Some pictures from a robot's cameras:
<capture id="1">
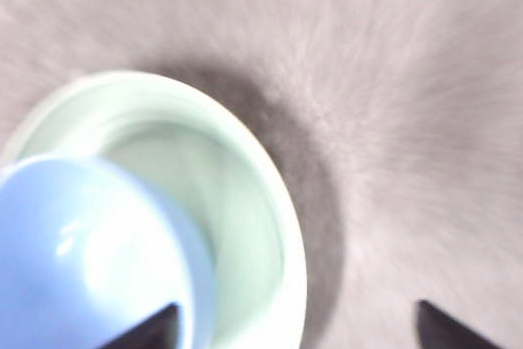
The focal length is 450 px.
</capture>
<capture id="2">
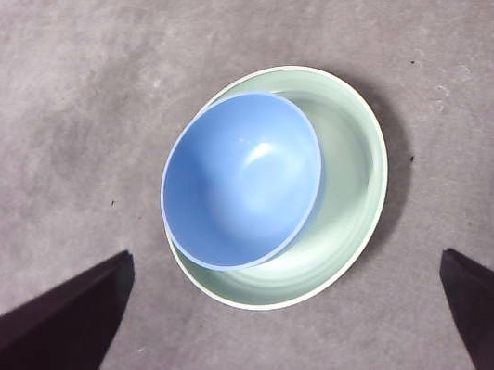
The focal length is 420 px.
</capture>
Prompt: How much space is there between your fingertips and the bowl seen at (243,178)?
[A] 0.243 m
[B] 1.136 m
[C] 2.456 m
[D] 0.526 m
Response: [A] 0.243 m

